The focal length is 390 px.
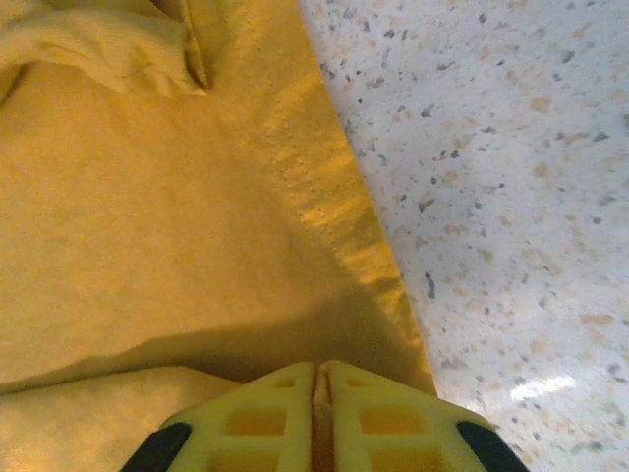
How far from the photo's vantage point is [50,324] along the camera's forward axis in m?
0.150

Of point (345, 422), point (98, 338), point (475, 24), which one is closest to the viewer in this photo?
point (345, 422)

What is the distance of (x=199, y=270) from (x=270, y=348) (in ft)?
0.116

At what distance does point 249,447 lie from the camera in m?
0.058

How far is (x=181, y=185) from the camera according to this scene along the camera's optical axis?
0.413 ft

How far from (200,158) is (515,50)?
0.312ft

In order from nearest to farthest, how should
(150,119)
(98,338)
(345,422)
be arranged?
(345,422), (150,119), (98,338)

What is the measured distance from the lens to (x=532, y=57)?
3.89 inches

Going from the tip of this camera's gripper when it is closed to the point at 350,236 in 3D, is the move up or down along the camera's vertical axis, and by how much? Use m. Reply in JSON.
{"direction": "up", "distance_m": 0.036}

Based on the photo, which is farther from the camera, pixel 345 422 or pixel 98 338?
pixel 98 338

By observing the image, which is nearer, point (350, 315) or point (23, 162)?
point (350, 315)

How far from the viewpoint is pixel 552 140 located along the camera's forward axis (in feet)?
0.330

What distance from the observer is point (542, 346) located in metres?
0.109

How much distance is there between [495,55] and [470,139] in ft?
0.072

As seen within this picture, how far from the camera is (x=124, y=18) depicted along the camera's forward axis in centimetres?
9.3

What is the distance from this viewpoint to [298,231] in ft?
0.385

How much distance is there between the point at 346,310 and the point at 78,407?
111 millimetres

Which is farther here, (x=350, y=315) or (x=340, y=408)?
(x=350, y=315)

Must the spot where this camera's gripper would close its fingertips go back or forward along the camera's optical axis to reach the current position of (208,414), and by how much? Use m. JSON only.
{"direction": "back", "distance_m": 0.026}

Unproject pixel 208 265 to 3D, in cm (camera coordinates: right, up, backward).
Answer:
(-3.6, -0.9, -12.8)

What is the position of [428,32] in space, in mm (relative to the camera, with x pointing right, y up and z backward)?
(30, 56, -104)

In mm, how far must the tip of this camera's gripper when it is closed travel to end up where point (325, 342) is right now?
29

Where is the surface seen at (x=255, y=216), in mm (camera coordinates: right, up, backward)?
(-19, 7, -121)

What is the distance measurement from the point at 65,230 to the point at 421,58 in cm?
13.6

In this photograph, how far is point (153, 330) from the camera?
0.138 m

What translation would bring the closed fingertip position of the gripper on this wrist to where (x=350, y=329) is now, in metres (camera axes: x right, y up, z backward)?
(0.009, 0.007, -0.026)
